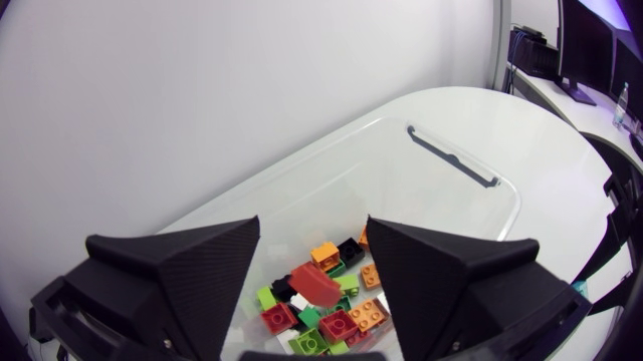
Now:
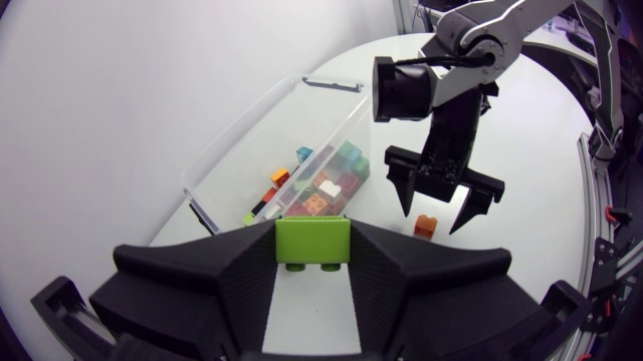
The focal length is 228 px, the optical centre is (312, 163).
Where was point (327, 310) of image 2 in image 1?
out of view
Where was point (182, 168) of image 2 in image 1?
[197, 175]
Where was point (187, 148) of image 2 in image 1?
[210, 153]
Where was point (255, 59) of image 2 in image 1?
[330, 66]
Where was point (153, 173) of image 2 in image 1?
[158, 171]
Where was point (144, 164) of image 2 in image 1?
[149, 158]
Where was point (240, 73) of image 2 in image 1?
[306, 78]
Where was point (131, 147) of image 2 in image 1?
[137, 132]
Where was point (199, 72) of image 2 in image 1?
[254, 61]
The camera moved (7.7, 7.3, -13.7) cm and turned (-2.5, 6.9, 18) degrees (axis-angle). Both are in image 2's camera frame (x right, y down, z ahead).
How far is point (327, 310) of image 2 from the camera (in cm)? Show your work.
Same point in image 1: out of view, so can't triangulate
Depth by eye ≈ 28.3 cm
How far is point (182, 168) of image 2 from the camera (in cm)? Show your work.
Same point in image 1: (197, 175)
Lens distortion: too large to triangulate
Depth by eye ≈ 53.8 cm
